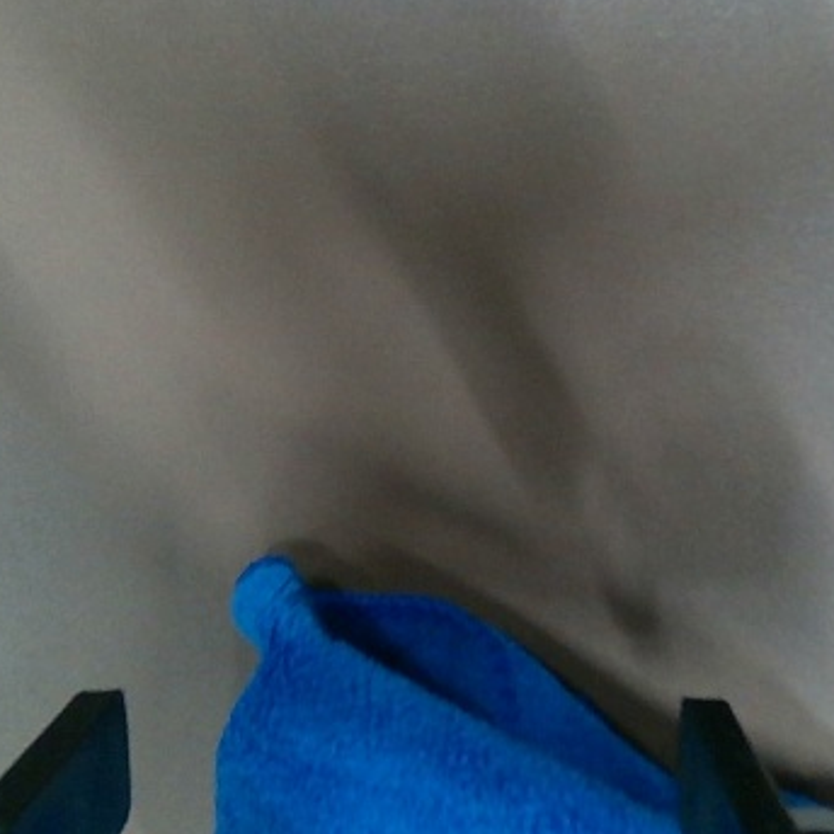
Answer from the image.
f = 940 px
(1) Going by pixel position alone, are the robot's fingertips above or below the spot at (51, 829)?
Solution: above
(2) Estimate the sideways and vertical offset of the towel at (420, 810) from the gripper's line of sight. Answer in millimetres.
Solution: 2 millimeters to the right and 14 millimeters down
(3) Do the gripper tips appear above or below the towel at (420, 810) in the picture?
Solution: above
